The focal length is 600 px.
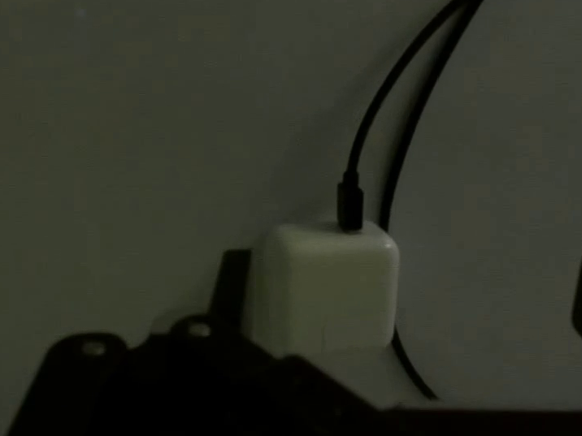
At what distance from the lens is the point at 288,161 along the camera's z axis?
0.702 feet

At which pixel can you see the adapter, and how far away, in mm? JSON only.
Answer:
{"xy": [340, 288], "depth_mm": 197}

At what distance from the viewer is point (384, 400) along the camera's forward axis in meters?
0.256

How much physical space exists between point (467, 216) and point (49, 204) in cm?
15.5

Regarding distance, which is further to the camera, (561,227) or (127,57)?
(561,227)

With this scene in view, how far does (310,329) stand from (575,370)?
5.93 inches

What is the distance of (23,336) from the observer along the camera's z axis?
214 mm

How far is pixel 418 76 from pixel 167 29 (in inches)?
3.51

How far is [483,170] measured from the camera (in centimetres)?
23.2

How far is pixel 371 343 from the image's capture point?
20.5 cm

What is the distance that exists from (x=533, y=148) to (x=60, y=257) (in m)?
0.182

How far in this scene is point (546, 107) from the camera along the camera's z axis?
230 mm

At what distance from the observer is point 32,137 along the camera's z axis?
0.636 ft

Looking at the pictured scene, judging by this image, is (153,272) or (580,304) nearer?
(580,304)

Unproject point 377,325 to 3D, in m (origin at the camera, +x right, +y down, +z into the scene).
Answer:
(0.030, 0.037, 0.204)

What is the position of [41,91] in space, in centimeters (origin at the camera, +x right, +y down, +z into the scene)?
(-7.8, -4.0, 19.0)

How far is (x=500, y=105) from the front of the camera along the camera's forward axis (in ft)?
0.739

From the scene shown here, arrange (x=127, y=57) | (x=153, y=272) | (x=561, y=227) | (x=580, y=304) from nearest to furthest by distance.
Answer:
(x=580, y=304)
(x=127, y=57)
(x=153, y=272)
(x=561, y=227)
